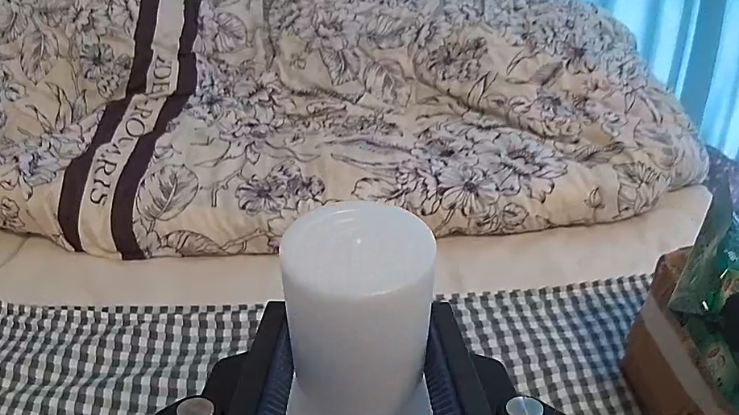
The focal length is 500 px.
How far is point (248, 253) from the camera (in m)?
0.639
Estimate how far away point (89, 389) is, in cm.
41.8
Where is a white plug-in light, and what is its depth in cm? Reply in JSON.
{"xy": [357, 348], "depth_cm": 9.3}
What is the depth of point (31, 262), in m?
0.602
